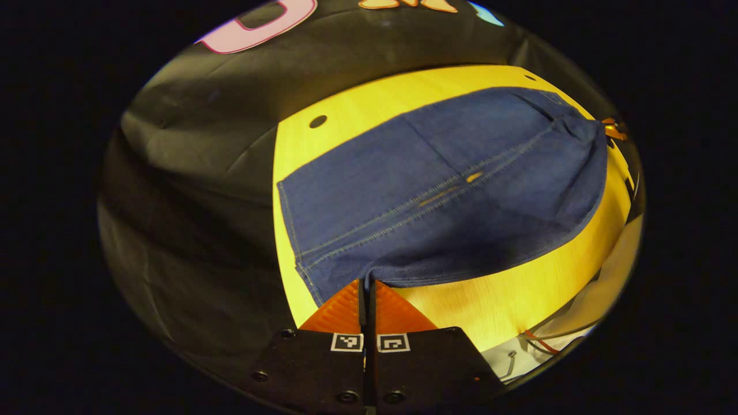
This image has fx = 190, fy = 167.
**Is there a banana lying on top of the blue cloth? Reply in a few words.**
No, there isn't one.

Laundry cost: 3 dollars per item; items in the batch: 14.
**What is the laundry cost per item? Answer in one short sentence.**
The laundry cost is 3 dollars per item.

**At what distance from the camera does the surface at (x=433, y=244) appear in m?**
Approximately 0.217 m

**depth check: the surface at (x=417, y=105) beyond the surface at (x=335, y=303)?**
Yep

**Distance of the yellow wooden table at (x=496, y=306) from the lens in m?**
Approximately 0.165 m

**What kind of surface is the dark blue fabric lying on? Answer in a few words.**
A yellow wooden surface.

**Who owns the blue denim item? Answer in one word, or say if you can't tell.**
Unknown

